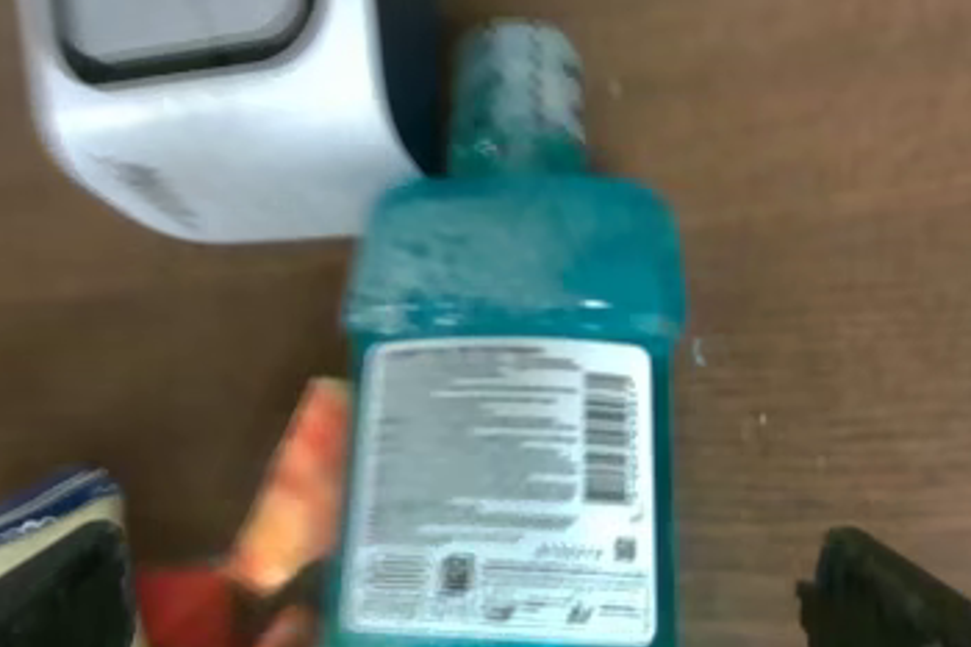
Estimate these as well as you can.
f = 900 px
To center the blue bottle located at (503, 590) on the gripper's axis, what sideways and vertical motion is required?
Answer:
right by 0.6 cm / down by 5.1 cm
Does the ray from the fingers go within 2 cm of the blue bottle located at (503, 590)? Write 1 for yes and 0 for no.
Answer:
0
